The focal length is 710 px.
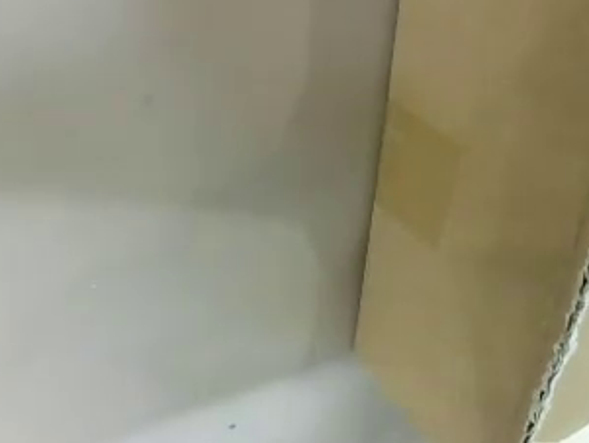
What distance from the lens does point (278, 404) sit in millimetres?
349

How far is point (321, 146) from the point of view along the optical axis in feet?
0.92

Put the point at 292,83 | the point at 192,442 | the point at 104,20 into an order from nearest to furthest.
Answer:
the point at 104,20 → the point at 292,83 → the point at 192,442

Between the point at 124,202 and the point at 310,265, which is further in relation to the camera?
the point at 310,265

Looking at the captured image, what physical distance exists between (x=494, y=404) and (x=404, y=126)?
11.4cm

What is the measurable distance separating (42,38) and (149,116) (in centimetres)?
4.8

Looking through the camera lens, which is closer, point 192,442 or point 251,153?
point 251,153

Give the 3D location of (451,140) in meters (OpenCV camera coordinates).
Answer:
(0.058, -0.030, 0.257)

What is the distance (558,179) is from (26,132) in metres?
0.17

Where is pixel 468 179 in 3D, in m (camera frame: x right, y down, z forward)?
(0.063, -0.016, 0.252)

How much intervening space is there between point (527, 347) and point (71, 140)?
17.1cm

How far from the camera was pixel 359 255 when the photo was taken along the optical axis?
1.066 ft

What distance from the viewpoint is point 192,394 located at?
0.31m

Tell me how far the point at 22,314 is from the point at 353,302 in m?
0.16

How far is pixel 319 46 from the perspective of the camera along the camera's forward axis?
10.10 inches

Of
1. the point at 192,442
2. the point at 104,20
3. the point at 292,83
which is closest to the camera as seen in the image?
the point at 104,20

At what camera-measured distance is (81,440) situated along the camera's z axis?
0.29 m

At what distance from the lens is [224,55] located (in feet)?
0.78

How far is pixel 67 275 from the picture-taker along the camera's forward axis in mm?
247

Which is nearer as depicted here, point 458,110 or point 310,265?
point 458,110

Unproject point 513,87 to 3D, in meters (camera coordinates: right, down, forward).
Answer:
(0.072, -0.045, 0.222)

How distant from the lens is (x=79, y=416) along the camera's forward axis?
28.2cm

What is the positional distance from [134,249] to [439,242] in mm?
118
